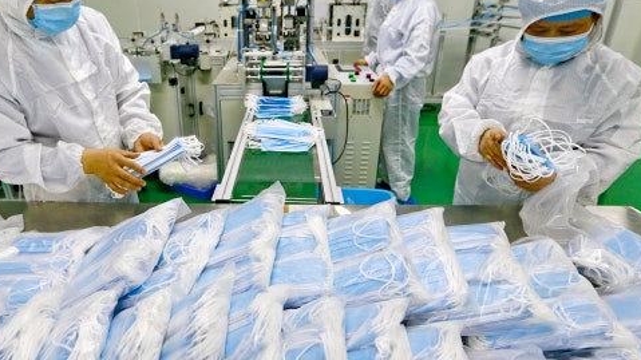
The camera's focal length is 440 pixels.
### If you measured straight from the bundle of surgical masks at <562, 303> to the pile of surgical masks at <281, 135> with a ruler, what would you get?
(A) 93.4 centimeters (B) 185.5 centimeters
(A)

### In the real world, how wide is the bundle of surgical masks at <562, 303>?
(A) 11.2 centimeters (B) 31.8 centimeters (C) 18.9 centimeters (D) 6.7 centimeters
(C)

### What's the depth of the clear plastic bag at <126, 252> in this frame?
(A) 111.9 centimeters (B) 79.4 centimeters (C) 157.7 centimeters (D) 56.4 centimeters
(B)

### Estimate the camera's range to the bundle of surgical masks at <562, 303>.
(A) 18.1 centimeters (B) 36.7 centimeters (C) 74.1 centimeters
(C)

### Report the depth value at the pile of surgical masks at <281, 135>.
(A) 321.2 centimeters (B) 69.1 centimeters (C) 148.9 centimeters
(C)

### real length of the pile of surgical masks at <281, 135>?
(A) 60.9 centimeters (B) 39.7 centimeters (C) 93.4 centimeters (D) 25.8 centimeters
(D)

